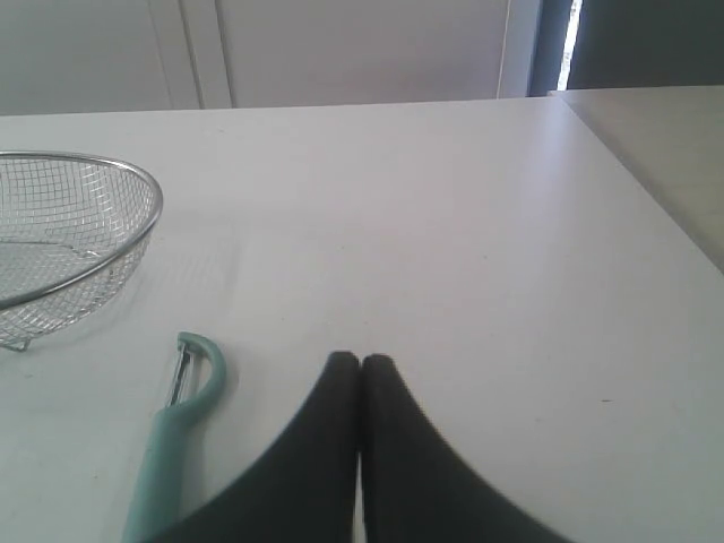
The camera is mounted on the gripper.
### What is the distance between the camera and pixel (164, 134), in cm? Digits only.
64

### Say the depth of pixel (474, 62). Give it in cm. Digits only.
89

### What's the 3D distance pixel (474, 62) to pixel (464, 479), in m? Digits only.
0.90

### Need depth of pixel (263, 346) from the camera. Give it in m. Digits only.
0.36

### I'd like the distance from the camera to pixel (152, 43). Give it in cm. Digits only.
94

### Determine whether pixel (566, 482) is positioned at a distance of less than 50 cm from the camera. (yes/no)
yes

